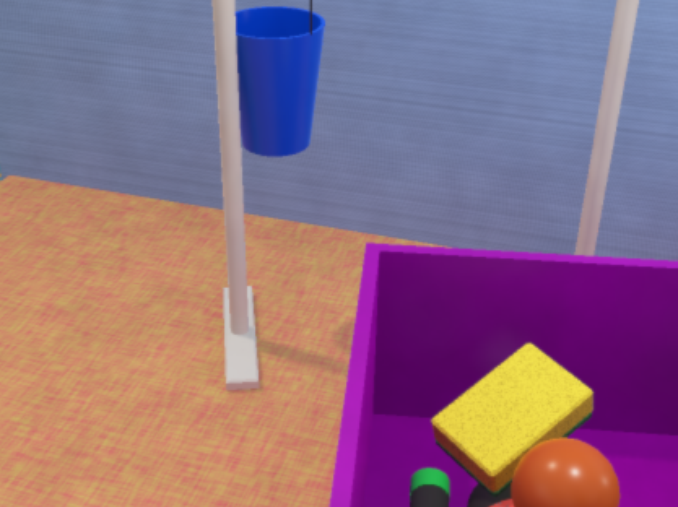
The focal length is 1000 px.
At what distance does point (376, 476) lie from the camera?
806mm

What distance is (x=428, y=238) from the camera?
1.14 metres

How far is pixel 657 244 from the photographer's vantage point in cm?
105.5

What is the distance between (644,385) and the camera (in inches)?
32.73

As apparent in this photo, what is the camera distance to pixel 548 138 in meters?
1.03

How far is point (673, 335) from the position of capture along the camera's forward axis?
80.3cm

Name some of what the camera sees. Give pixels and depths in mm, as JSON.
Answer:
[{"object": "sponge", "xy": [511, 416], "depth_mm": 683}, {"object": "cup", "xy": [277, 77], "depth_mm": 832}]

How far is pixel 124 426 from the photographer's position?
0.86 m
